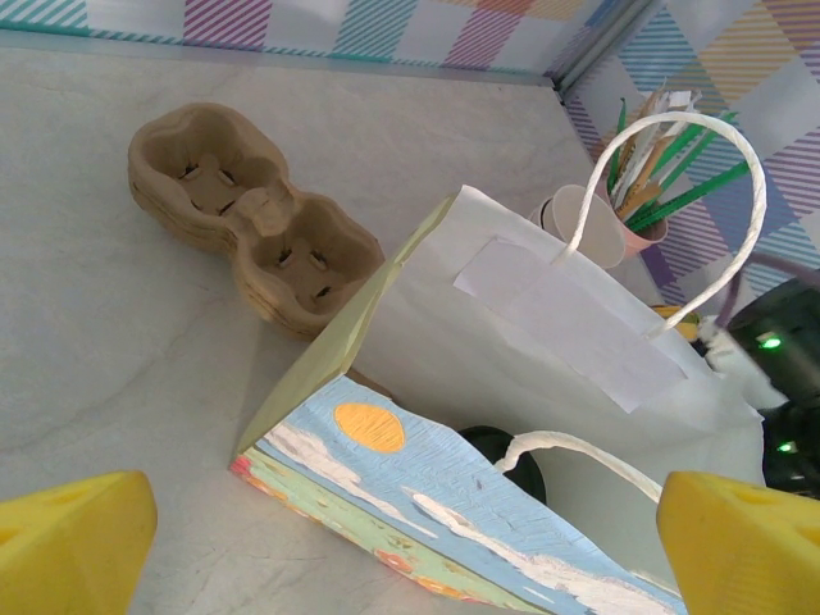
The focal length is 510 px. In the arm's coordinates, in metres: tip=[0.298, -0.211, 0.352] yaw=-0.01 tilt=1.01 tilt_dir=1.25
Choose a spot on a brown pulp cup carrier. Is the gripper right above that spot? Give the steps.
Brown pulp cup carrier: at (206, 173)
Where the gripper would land: (201, 555)
Error right in the image ~ -0.052 m
Error up in the image ~ 0.294 m
Image right, in the arm's axes = (cos(yaw), sin(yaw)) = (cos(-0.01), sin(-0.01)) = (1.000, -0.010)
Image up, in the arm's axes = (-sin(yaw), cos(yaw)) = (0.010, 1.000)
Move = error right * image right + error up * image up = -0.052 * (1.000, -0.010) + 0.294 * (0.010, 1.000) = (-0.049, 0.295) m
New position = tip + move = (0.298, -0.211) + (-0.049, 0.295) = (0.249, 0.084) m
Distance to move = sqrt((-0.049)**2 + 0.295**2) = 0.299 m
Lined up (within 0.02 m)? 0.299 >= 0.02, so no
